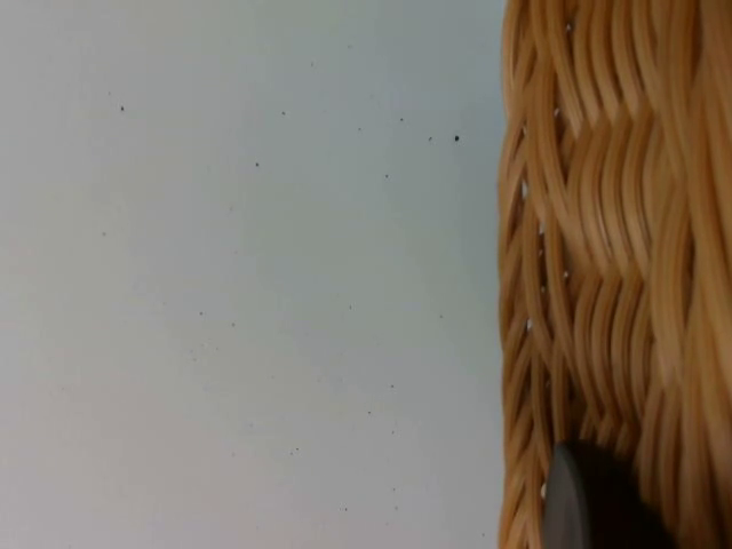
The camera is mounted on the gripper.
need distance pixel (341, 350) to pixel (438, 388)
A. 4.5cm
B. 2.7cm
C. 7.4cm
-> A
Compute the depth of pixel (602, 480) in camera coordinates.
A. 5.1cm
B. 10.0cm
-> B
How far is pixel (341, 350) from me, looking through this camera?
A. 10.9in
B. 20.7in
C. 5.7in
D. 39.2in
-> A
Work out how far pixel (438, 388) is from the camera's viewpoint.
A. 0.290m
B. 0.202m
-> A
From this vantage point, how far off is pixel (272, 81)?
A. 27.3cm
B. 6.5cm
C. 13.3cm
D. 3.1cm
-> A
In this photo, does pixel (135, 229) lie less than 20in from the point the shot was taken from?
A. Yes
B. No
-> A
